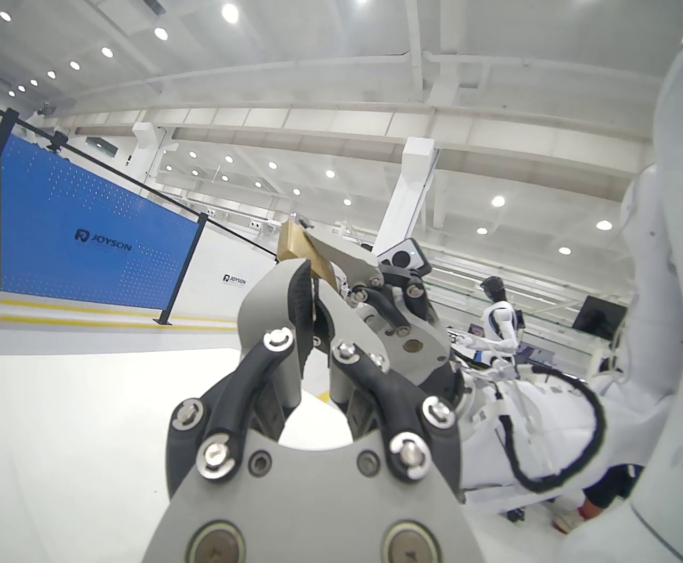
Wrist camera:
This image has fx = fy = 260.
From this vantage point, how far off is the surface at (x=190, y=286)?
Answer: 262.4 centimetres
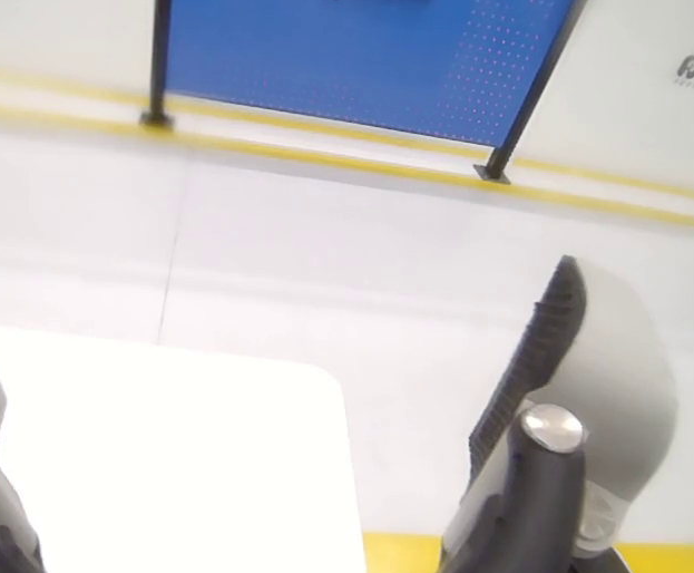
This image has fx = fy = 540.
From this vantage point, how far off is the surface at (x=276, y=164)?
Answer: 198.2 centimetres
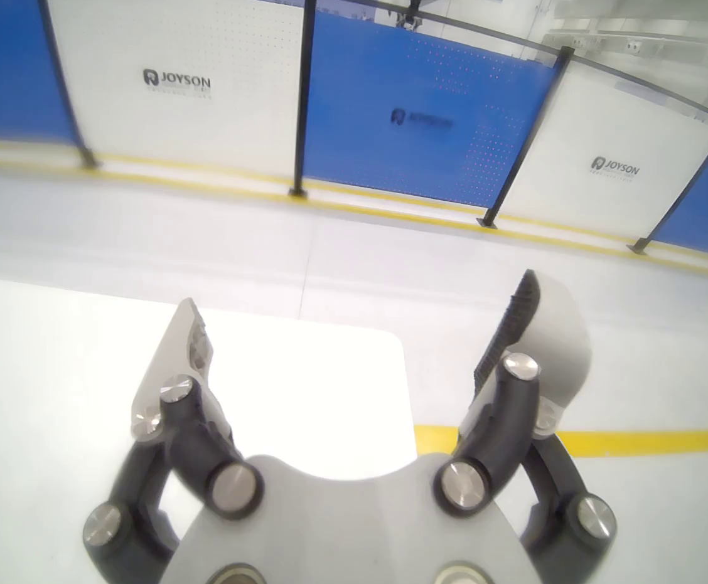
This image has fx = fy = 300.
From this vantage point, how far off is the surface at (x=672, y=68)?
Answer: 160.1 centimetres
